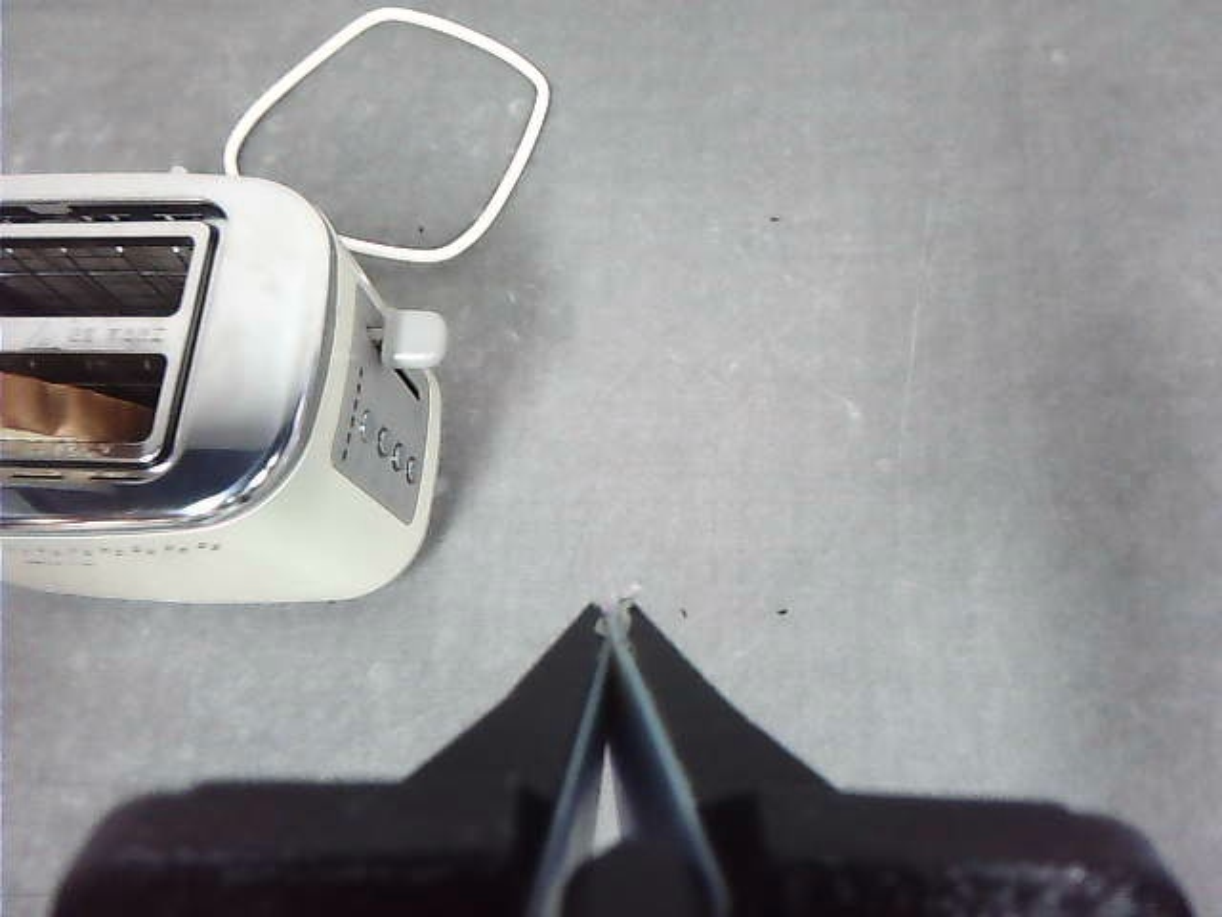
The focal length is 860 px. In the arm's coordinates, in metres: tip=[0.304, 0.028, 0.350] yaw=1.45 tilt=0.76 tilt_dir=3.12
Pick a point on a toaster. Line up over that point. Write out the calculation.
Toaster: at (222, 405)
Spot straight below the gripper: (674, 751)
Gap right in the picture ≈ -0.162 m
Gap up in the picture ≈ 0.109 m
Picture right, in the arm's axes = (cos(yaw), sin(yaw)) = (cos(1.45), sin(1.45)) = (0.121, 0.993)
Picture up, in the arm's axes = (-sin(yaw), cos(yaw)) = (-0.993, 0.121)
Move = gap right * picture right + gap up * picture up = -0.162 * (0.121, 0.993) + 0.109 * (-0.993, 0.121) = (-0.128, -0.148) m
New position = tip + move = (0.304, 0.028) + (-0.128, -0.148) = (0.176, -0.120) m
Distance to move = sqrt((-0.128)^2 + (-0.148)^2) = 0.196 m
Lined up to begin with (within 0.02 m)? 0.196 >= 0.02, so no
